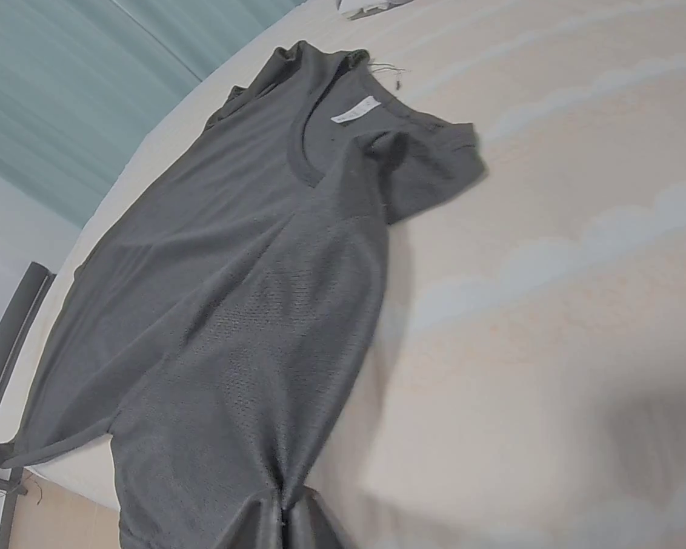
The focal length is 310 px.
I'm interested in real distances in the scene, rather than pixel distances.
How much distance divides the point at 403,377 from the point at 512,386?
33 millimetres

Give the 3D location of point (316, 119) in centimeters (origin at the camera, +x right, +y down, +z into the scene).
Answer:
(-1.6, -11.8, 23.2)

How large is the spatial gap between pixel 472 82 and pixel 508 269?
0.129 metres

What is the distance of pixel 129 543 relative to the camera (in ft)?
0.328

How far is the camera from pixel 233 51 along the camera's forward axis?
4.275ft

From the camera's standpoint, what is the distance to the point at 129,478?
114 millimetres

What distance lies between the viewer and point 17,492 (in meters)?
0.962

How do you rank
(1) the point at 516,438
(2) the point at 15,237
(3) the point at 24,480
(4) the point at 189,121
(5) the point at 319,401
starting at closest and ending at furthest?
(1) the point at 516,438 < (5) the point at 319,401 < (4) the point at 189,121 < (3) the point at 24,480 < (2) the point at 15,237

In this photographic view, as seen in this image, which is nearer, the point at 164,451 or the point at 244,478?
the point at 244,478

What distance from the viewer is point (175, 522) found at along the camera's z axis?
0.095 metres

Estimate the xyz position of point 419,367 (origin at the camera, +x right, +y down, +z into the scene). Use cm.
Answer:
(2.5, 2.8, 9.6)

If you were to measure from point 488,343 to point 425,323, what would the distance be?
0.070 ft

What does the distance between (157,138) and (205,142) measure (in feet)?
2.335

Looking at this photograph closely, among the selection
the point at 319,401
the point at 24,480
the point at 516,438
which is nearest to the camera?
the point at 516,438

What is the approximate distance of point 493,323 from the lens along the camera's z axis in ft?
0.302

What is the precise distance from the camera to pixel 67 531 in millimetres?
668

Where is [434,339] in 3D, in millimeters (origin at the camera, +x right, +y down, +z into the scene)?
(30, 20, 99)

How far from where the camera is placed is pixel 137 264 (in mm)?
256

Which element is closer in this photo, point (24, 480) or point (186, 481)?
point (186, 481)

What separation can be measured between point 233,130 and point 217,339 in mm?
291

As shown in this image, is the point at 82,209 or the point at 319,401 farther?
the point at 82,209

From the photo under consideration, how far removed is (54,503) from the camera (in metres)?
0.808

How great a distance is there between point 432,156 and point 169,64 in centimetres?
175.9
